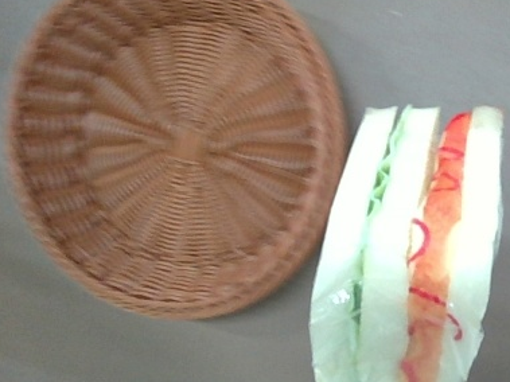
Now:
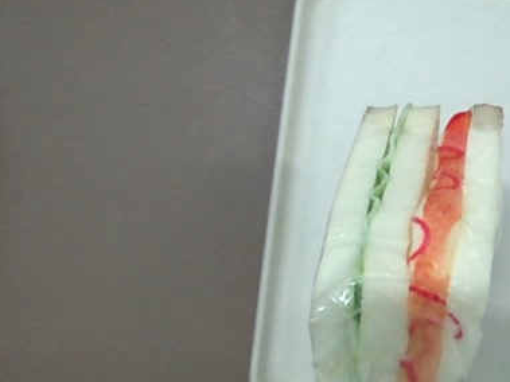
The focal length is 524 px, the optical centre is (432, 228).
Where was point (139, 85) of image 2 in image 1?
out of view
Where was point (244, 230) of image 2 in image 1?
out of view
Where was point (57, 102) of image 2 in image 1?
hidden
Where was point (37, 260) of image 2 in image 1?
hidden
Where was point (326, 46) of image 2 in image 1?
out of view
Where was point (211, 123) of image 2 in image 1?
out of view
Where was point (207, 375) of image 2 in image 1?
out of view
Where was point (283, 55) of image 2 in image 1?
out of view
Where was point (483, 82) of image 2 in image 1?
out of view
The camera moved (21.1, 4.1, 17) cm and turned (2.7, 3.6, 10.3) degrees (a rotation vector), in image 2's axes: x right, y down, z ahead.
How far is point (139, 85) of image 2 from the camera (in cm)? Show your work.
Same point in image 1: out of view, so can't triangulate
Depth by eye: about 29.0 cm
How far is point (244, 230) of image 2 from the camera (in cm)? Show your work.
Same point in image 1: out of view, so can't triangulate
Depth by eye: about 29.4 cm
